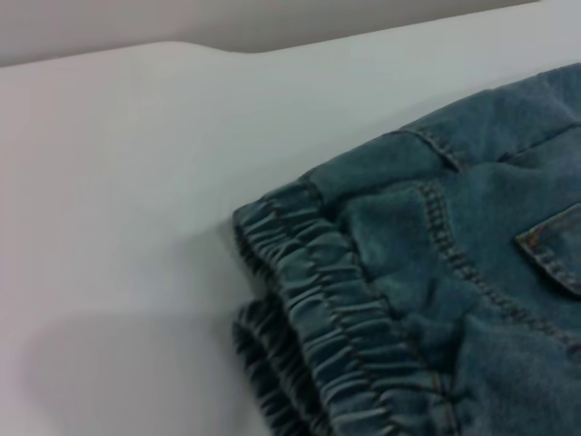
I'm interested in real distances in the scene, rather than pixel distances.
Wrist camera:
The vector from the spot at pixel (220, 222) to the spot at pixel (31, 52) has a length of 6.0 inches.
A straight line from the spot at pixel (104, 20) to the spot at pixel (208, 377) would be 8.4 inches long.
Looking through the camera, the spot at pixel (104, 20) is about 12.6 inches away.
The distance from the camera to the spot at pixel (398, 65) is 14.5 inches.
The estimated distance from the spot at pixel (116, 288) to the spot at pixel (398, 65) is 9.2 inches.
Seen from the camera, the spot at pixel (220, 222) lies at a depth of 10.8 inches.
